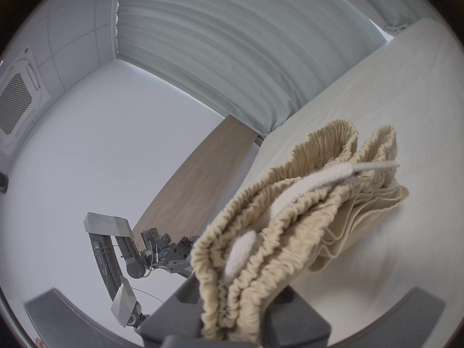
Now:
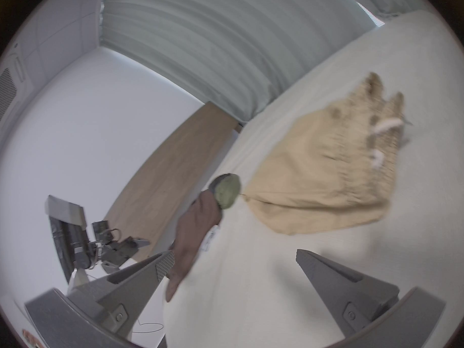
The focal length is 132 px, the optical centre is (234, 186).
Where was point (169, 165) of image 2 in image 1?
[196, 178]
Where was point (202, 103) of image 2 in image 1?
[223, 117]
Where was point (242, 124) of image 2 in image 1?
[262, 137]
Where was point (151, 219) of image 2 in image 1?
[181, 229]
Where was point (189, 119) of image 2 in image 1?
[213, 133]
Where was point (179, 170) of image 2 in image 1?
[206, 183]
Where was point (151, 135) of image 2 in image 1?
[177, 148]
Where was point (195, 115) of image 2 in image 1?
[217, 129]
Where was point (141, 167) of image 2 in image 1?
[170, 180]
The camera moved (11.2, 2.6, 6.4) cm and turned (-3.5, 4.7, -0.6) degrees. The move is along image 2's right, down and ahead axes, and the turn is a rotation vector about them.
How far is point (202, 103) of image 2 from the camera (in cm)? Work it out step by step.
Same point in image 1: (223, 117)
Lens distortion: too large to triangulate
Depth ~ 125.2 cm
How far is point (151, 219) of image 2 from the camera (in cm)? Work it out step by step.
Same point in image 1: (181, 229)
Lens distortion: too large to triangulate
Depth ~ 77.6 cm
